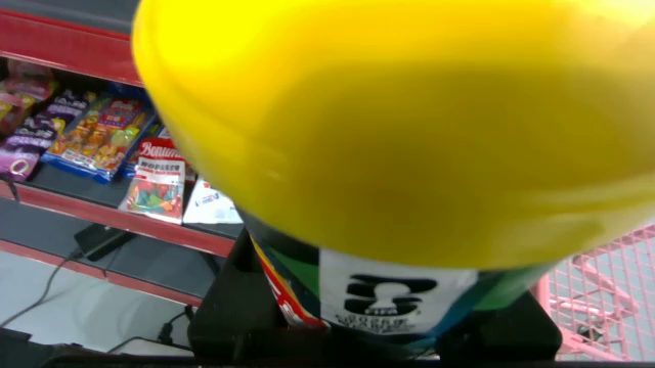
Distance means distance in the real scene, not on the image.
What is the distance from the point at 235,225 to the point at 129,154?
27.8 centimetres

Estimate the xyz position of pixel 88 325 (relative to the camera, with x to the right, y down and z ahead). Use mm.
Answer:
(-714, 428, 1014)

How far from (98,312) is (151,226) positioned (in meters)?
0.611

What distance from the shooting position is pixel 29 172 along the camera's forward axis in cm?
67.3

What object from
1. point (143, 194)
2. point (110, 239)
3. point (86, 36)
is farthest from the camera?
point (110, 239)

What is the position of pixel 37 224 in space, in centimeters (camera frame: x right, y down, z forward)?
(-88.0, 12.3, 102.8)

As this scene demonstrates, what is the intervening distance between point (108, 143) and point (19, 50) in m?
0.432

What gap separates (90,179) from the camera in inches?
26.54

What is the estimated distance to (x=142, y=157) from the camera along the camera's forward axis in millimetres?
671

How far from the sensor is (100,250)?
98.8 cm

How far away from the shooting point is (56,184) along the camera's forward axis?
67.0 centimetres

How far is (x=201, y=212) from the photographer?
2.085 feet

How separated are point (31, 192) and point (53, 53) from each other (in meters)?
0.535

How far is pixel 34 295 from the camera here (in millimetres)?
1053

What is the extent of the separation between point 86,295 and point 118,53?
1.066m

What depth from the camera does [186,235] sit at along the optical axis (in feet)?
2.106

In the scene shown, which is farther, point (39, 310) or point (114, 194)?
point (39, 310)

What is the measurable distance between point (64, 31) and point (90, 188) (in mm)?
481

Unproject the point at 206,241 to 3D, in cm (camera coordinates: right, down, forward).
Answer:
(-22.6, 11.0, 64.0)

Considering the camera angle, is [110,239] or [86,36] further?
[110,239]

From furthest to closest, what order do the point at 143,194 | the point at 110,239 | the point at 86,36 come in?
the point at 110,239, the point at 143,194, the point at 86,36

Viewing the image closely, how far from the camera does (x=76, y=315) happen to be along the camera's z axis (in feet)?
3.367
